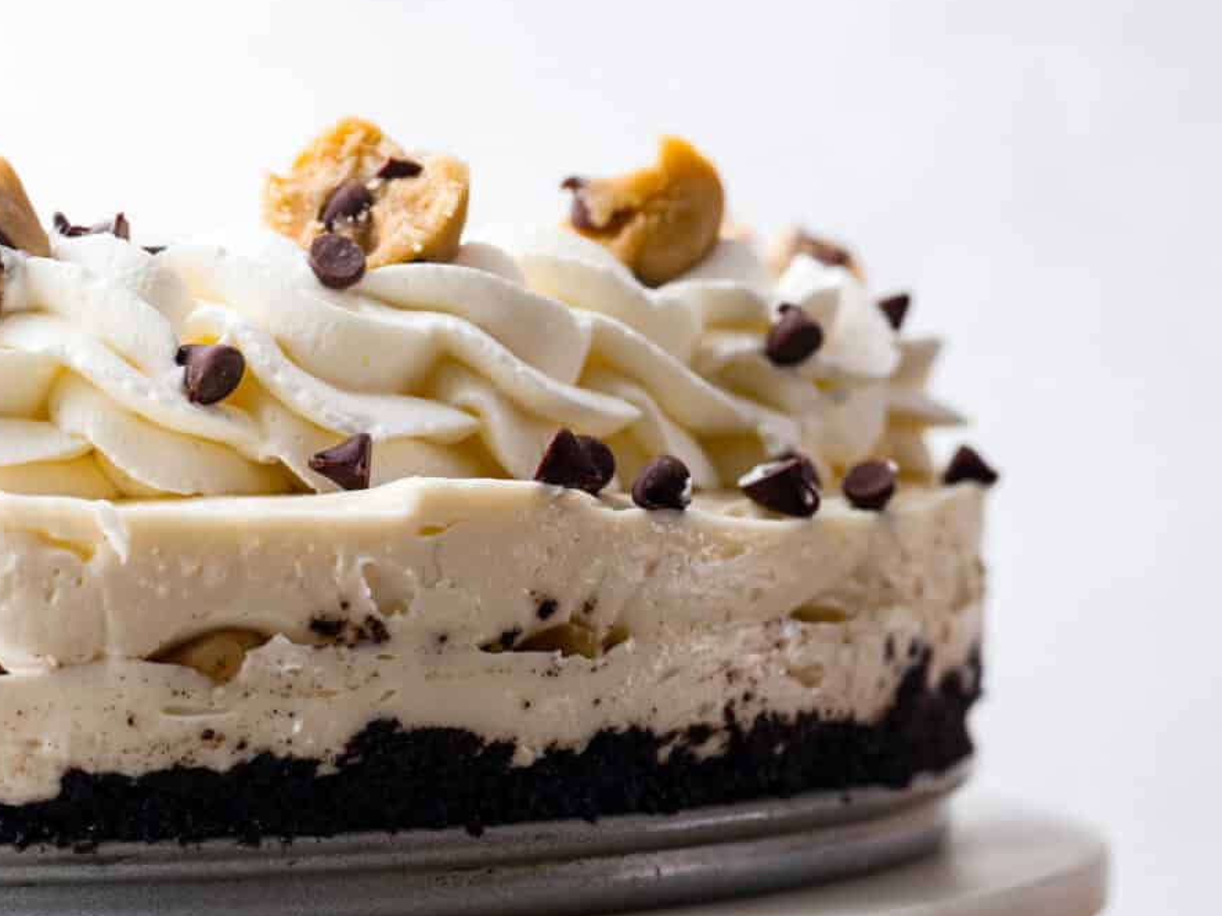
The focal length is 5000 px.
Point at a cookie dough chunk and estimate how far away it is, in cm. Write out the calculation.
Pixel: (371, 197)
Edges: (267, 179), (465, 212)
Apparent size = √((465 - 267)² + (212 - 179)²) = 201 px
Real size ≈ 2.4 cm
Distance = focal length × real size / apparent size = 5000 × 2.4 / 201 = 59.7 cm
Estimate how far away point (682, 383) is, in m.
0.60
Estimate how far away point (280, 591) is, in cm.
56.1
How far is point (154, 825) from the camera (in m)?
0.56
